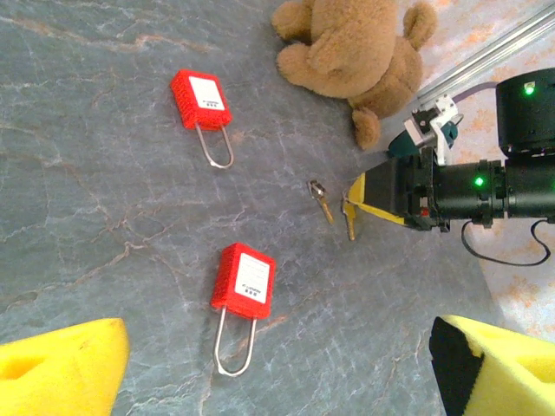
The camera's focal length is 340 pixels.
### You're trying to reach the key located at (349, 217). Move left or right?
Right, as far as I can tell.

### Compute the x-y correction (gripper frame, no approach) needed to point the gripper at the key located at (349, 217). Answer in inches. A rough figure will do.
The sideways and vertical offset from the gripper's axis to the key located at (349, 217) is 3 in to the right and 4 in down.

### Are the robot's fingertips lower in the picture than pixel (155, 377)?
No.

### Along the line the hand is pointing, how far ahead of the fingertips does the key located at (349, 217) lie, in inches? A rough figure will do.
Looks like 11 in.

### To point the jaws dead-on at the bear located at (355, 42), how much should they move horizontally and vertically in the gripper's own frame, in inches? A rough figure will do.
It's 3 in to the right and 3 in up.

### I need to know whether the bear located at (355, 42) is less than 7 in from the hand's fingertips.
No

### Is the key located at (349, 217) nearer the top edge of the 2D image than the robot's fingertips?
Yes.

